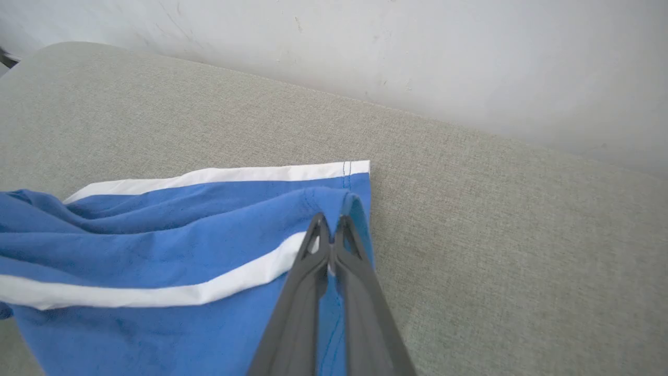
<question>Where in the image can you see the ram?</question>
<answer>not in view</answer>
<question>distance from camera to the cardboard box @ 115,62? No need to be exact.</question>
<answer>cardboard box not found</answer>
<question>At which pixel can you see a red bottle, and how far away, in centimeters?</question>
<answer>not in view</answer>
